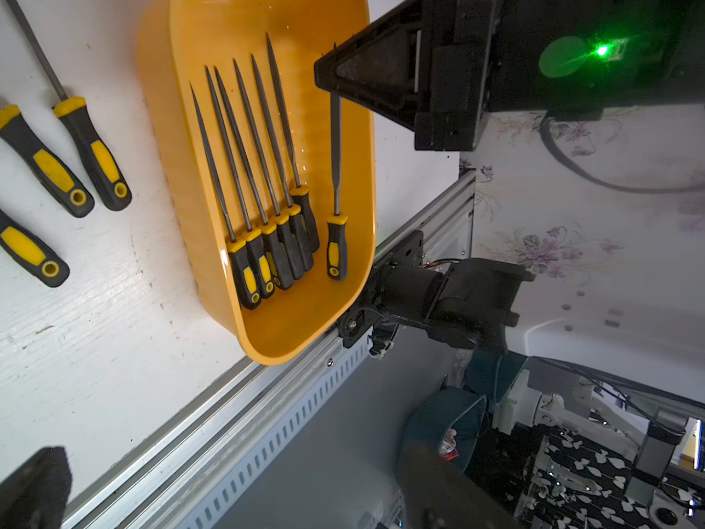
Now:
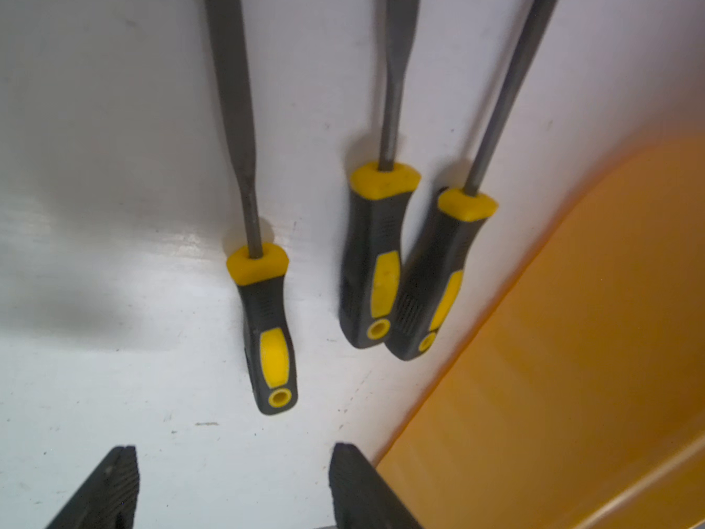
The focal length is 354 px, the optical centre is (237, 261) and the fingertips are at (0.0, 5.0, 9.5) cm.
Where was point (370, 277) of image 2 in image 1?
[40, 170]
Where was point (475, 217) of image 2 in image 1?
[71, 108]
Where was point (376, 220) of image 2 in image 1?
[13, 139]
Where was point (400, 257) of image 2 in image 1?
[52, 151]
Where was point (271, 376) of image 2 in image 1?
[31, 258]
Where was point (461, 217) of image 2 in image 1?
[62, 113]
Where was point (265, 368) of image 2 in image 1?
[23, 254]
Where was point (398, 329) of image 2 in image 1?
[98, 192]
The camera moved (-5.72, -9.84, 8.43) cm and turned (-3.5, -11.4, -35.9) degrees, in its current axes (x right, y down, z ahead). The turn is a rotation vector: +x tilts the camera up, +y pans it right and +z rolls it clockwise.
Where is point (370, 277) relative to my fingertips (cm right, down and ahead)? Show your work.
Match in image 1: (40, 170)
Lens distortion: small
With the camera's turn undone = (40, 170) rotated by (3.5, 11.4, 35.9) degrees = (207, 80)
Parallax in y = 80 - 277 = -197 px
Pixels from centre = 80 - 261 = -181 px
Depth = (focal length * move down - pixels from centre * move ahead) / parallax = (354 * (-9.84) - (-181) * 8.43) / (-197) = (-3483.36 - (-1525.83)) / (-197) = -1957.53 / (-197) = 9.9 cm
Right of the camera = (x - centre x) * depth / focal length = (370 - 237) * 9.9 / 354 = 3.7 cm
Down from the camera = (y - centre y) * depth / focal length = (277 - 261) * 9.9 / 354 = 0.4 cm
From the fingertips = (right, down, depth) - fingertips = (3.7, 0.4, 9.9) - (0.0, 5.0, 9.5) = (3.7, -4.6, 0.4) cm
Is that point where the fingertips would close? no
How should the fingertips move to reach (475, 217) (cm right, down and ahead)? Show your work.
Match in image 1: (71, 108)
Lens distortion: small
With the camera's turn undone = (71, 108) rotated by (3.5, 11.4, 35.9) degrees = (266, 42)
Parallax in x = 266 - 475 = -209 px
Pixels from centre = 266 - 237 = 29 px
Depth = (focal length * move right - pixels from centre * move ahead) / parallax = (354 * (-5.72) - 29 * 8.43) / (-209) = (-2024.88 - 244.47) / (-209) = -2269.35 / (-209) = 10.9 cm
Right of the camera = (x - centre x) * depth / focal length = (475 - 237) * 10.9 / 354 = 7.3 cm
Down from the camera = (y - centre y) * depth / focal length = (217 - 261) * 10.9 / 354 = -1.4 cm
From the fingertips = (right, down, depth) - fingertips = (7.3, -1.4, 10.9) - (0.0, 5.0, 9.5) = (7.3, -6.4, 1.4) cm
Is that point where the fingertips would close? no
